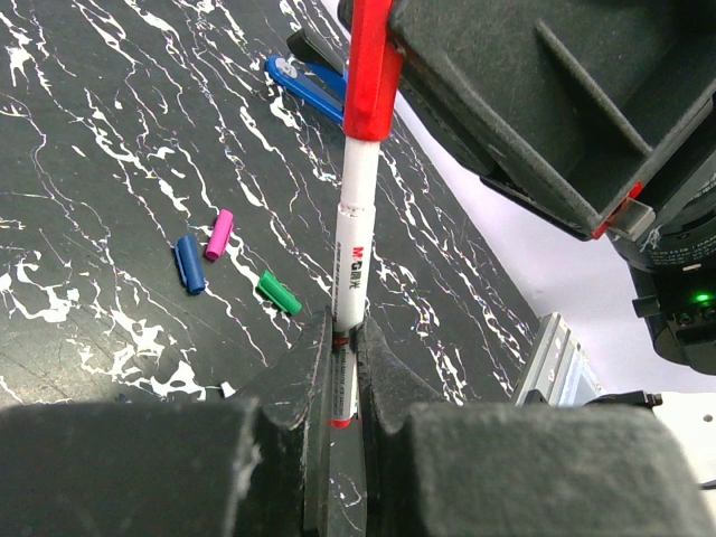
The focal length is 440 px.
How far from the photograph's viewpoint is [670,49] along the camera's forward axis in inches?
4.62

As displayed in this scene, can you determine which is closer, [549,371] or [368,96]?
[368,96]

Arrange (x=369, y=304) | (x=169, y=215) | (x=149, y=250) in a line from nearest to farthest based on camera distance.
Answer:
(x=149, y=250) → (x=169, y=215) → (x=369, y=304)

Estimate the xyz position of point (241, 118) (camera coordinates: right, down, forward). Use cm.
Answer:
(-10.5, -14.8, 42.2)

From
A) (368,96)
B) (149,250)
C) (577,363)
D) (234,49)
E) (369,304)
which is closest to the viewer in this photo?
(368,96)

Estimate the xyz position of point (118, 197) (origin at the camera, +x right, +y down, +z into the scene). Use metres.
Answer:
(-0.162, -0.052, 0.305)

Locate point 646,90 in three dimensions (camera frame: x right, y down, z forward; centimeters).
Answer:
(8.1, -4.9, 11.8)

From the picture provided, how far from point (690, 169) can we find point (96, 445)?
0.500 feet

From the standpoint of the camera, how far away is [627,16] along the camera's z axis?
4.19 inches

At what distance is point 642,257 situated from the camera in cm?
20.5

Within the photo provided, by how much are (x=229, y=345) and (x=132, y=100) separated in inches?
8.36

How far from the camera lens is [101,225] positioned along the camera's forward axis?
28.8cm

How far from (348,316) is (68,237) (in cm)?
22.6

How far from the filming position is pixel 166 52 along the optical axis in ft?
1.295

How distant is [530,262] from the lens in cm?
68.0

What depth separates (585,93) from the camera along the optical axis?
0.345ft

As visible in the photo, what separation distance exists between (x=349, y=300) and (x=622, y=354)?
692mm

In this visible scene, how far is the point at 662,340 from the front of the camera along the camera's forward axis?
232 millimetres

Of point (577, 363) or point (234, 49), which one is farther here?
point (577, 363)

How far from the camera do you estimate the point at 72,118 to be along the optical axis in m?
0.307

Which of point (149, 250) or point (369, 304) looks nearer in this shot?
point (149, 250)

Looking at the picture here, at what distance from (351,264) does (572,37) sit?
0.250ft
